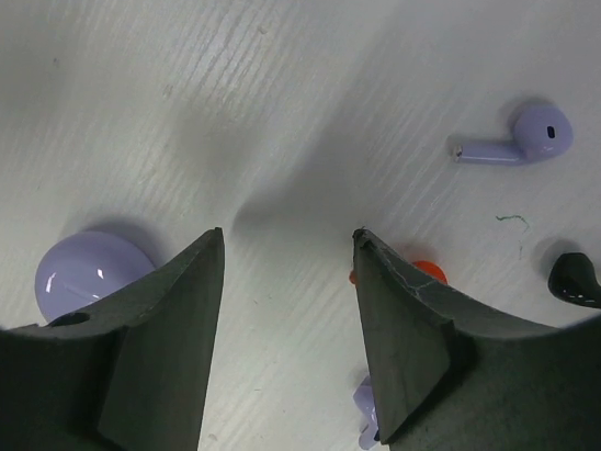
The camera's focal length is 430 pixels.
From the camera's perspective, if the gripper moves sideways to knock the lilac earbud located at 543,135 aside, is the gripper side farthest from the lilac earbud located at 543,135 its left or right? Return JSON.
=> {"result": "left"}
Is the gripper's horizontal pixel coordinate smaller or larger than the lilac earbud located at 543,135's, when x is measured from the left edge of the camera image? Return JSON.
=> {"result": "smaller"}
